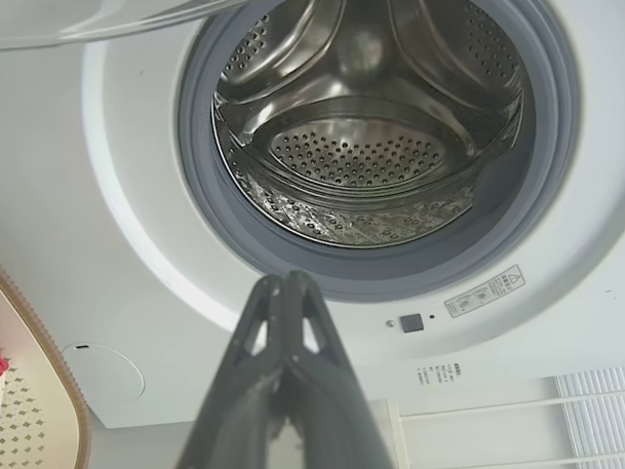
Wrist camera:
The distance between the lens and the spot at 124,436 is 77 cm.
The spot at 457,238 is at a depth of 52 cm.
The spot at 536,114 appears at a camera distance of 43 cm.
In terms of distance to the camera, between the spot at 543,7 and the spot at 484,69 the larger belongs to the spot at 484,69.
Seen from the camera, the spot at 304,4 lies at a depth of 73 cm.
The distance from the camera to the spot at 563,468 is 172 cm.
